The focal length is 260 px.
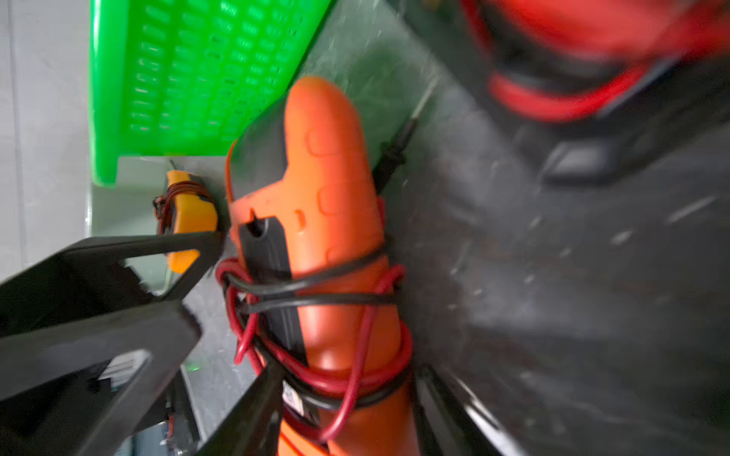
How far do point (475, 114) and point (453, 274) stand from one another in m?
0.057

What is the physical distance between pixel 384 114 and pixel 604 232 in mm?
92

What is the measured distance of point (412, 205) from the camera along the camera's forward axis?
0.113 m

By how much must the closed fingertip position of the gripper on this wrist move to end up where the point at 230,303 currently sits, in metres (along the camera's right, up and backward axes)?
(-0.052, 0.021, -0.014)

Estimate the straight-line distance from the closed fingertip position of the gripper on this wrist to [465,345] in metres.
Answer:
0.044

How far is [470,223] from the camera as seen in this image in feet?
0.314

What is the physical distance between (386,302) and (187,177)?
312 mm

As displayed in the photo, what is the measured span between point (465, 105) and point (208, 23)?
0.120 metres

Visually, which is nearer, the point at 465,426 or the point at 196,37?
the point at 465,426

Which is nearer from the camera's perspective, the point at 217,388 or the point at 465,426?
the point at 465,426

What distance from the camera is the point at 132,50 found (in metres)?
0.109

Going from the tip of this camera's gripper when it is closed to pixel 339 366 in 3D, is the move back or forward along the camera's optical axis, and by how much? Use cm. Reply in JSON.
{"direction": "back", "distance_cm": 1.8}

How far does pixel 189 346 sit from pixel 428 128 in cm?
12.2

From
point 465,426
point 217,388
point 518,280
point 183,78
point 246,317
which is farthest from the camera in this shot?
point 217,388

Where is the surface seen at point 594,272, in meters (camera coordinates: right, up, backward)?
(0.069, -0.012, -0.073)

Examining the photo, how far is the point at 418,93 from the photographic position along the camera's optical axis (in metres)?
0.110

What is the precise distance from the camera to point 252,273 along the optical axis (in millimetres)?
106

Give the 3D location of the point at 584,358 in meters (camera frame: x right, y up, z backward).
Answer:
(0.068, -0.035, -0.074)

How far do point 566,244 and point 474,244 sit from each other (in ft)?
0.086

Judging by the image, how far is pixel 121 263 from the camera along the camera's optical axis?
15.7 cm

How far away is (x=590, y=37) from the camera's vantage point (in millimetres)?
62

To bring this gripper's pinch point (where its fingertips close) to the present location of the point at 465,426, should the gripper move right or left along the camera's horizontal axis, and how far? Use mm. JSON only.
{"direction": "right", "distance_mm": 28}

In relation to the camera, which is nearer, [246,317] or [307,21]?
[246,317]

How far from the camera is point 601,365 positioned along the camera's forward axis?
0.072 m

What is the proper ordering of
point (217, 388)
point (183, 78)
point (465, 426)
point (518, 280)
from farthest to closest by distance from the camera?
point (217, 388)
point (183, 78)
point (518, 280)
point (465, 426)

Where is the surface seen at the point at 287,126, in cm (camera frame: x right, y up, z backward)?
(-2.0, 3.0, -8.2)

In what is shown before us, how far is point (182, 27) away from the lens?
0.371 ft
